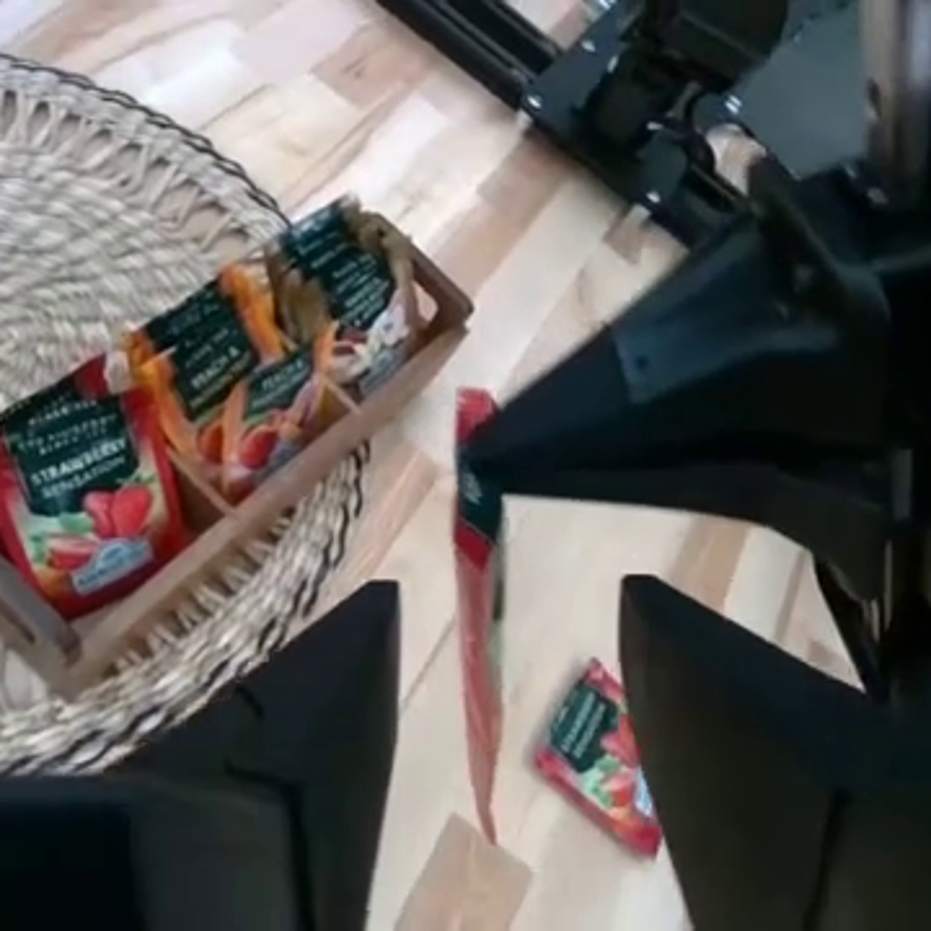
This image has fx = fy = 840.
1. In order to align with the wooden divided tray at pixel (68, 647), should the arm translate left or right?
left
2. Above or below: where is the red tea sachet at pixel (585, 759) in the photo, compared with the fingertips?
below
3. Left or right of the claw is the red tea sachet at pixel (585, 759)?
right
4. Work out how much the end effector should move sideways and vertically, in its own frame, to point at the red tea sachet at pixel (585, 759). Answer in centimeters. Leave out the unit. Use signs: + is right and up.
[5.9, -20.9]
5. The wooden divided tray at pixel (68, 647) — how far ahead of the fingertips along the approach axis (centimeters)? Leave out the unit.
14.5
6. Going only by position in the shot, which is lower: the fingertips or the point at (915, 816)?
the point at (915, 816)
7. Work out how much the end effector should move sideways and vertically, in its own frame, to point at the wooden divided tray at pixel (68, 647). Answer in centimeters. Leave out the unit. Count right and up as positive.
[-13.4, -9.5]
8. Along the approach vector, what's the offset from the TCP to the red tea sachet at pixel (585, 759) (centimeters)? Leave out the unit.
23.3
